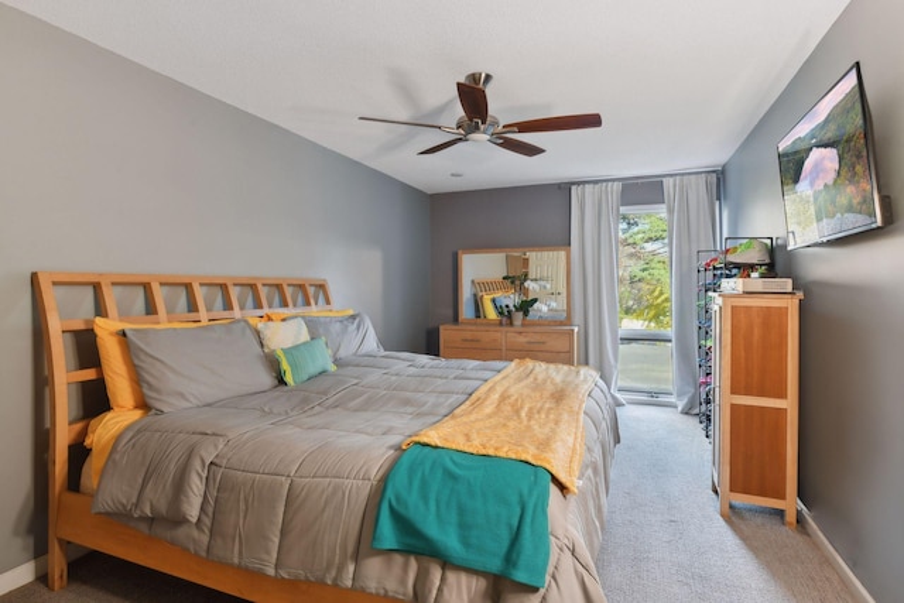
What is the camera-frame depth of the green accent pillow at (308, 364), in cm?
259.3
